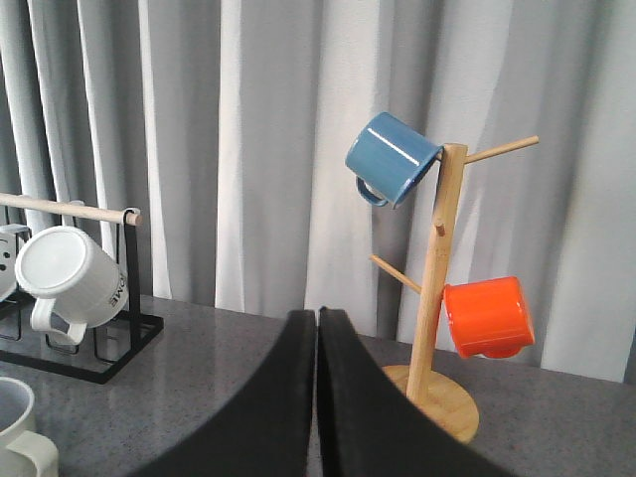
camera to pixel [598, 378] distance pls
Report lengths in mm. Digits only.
613
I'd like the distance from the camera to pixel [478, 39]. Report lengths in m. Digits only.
0.534
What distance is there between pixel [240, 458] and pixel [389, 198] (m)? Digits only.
0.414
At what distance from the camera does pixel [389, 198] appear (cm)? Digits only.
46.3
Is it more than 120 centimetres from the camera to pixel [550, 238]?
no
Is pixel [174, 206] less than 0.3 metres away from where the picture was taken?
no
